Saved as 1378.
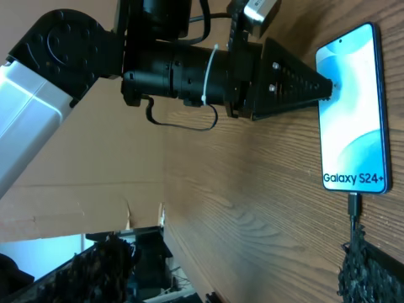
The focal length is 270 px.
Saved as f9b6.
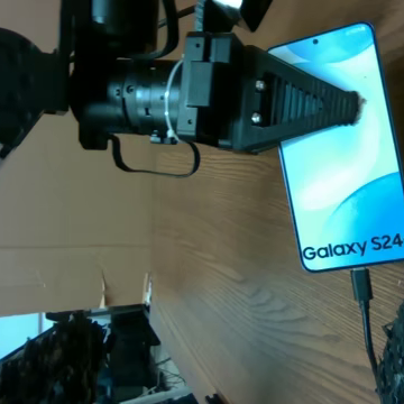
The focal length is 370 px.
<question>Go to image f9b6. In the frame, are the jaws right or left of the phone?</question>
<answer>Left</answer>
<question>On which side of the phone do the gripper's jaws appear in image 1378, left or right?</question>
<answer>Left</answer>
